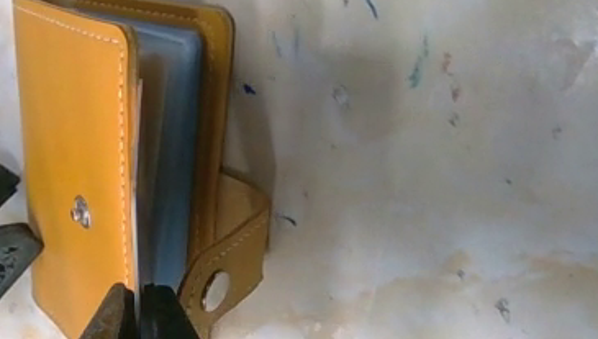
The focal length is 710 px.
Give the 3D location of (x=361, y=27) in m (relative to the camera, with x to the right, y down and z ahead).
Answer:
(0.013, -0.031, 0.161)

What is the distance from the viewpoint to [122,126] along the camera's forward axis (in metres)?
0.148

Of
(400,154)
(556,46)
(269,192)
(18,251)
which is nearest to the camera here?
(556,46)

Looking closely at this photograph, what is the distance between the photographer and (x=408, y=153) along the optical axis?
0.161 meters

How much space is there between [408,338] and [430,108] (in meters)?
0.054

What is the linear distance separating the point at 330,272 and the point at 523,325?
1.79 inches

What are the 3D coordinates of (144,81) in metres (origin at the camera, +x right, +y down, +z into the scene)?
(-0.036, -0.020, 0.161)

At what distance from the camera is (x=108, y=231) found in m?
0.164

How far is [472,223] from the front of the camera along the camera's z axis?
15.7cm

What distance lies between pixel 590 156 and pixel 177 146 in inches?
3.30

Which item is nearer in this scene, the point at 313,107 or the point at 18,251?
the point at 313,107

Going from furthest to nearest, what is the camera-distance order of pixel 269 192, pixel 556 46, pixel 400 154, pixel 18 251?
pixel 18 251 > pixel 269 192 > pixel 400 154 > pixel 556 46

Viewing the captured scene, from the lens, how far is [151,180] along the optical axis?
16.3 cm

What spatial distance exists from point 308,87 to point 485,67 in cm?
4.0

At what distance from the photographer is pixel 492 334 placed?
161mm

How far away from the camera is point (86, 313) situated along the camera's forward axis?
0.184m

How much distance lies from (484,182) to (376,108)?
28 mm

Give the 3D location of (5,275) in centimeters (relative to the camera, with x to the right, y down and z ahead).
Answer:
(-9.1, 3.3, 20.7)

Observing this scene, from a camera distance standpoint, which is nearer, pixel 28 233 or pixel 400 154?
pixel 400 154

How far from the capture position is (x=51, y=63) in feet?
0.554

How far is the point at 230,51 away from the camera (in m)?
0.176

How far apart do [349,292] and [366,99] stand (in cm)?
4.8
